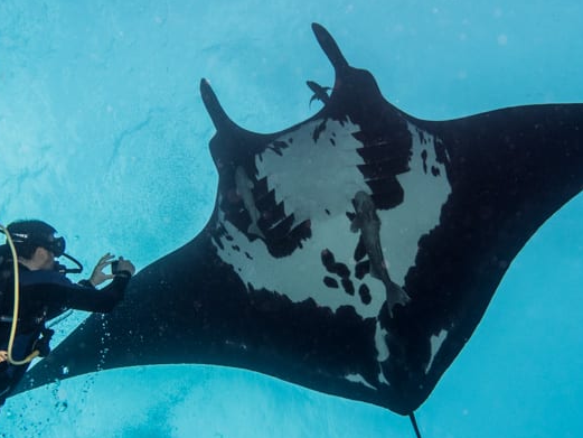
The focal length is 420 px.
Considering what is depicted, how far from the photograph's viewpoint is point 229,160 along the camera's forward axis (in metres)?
4.25

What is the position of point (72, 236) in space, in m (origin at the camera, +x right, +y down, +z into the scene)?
(-6.40, 0.54, 12.15)

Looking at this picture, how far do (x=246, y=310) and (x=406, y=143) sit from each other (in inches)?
96.1

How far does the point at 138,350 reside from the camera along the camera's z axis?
15.8 ft

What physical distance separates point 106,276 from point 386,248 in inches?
108

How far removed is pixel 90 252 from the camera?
1248 cm

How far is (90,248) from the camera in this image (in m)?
12.4

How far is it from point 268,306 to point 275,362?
2.09ft

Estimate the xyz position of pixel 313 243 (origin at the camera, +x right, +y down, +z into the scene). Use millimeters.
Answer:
(233, 256, 4238)

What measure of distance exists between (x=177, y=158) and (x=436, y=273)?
381 inches

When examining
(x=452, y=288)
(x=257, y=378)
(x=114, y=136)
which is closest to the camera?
(x=452, y=288)

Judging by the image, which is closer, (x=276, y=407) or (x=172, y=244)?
(x=172, y=244)

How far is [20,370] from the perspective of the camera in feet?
10.6

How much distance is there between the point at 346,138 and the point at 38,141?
34.3ft

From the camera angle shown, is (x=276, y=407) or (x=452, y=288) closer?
(x=452, y=288)

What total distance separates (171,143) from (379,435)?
577 inches

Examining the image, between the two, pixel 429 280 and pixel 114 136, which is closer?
pixel 429 280

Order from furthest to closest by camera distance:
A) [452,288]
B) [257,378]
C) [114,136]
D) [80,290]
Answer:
[257,378], [114,136], [452,288], [80,290]

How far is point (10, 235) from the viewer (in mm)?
3204

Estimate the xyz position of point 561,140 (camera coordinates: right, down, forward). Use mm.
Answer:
(2734, -787, 4247)

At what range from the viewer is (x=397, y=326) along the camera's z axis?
3781 millimetres

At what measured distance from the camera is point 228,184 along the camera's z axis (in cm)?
428

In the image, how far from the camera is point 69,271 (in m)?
3.62
